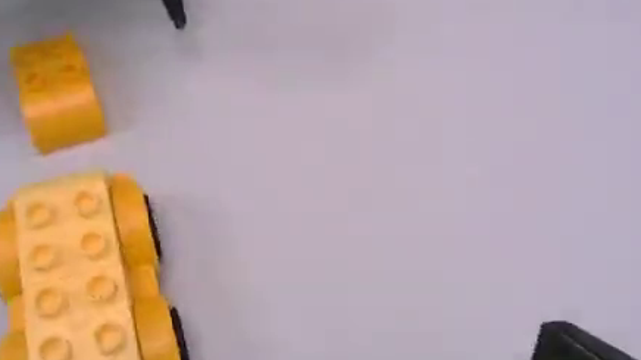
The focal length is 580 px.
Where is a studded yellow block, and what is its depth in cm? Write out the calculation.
Location: (63, 115)
Edges: (21, 103), (90, 83)
Size in pixels = √((90 − 21)² + (103 − 83)²) = 72 px
Real size ≈ 3.0 cm
Distance from the camera = focal length × real size / size in pixels = 580 × 3.0 / 72 = 24.2 cm
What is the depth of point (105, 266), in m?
0.188
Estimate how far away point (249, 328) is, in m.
0.217
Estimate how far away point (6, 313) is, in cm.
21.5
